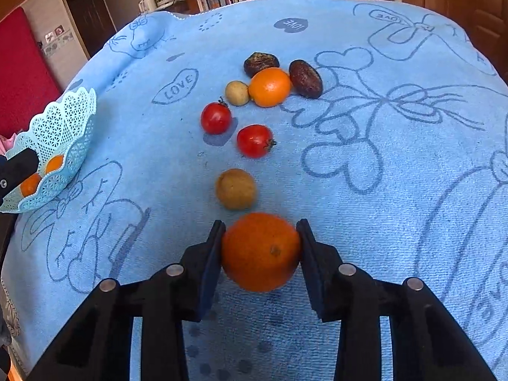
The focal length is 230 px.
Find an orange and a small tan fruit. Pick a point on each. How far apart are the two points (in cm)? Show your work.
Orange: at (262, 245), depth ≈ 9.5 cm
Small tan fruit: at (234, 185), depth ≈ 14.3 cm
Gap across the image ≈ 2.7 cm
Depth gap = 14.3 - 9.5 = 4.8 cm
Distance = sqrt(gap across the image^2 + depth gap^2) = sqrt(2.7^2 + 4.8^2) = 5.5 cm
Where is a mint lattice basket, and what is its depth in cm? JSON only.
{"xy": [63, 129], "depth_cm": 27.1}
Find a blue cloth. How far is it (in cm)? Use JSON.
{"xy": [416, 165], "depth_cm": 14.6}
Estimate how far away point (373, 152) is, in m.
0.161
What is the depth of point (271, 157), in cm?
17.9
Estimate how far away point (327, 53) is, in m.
0.262
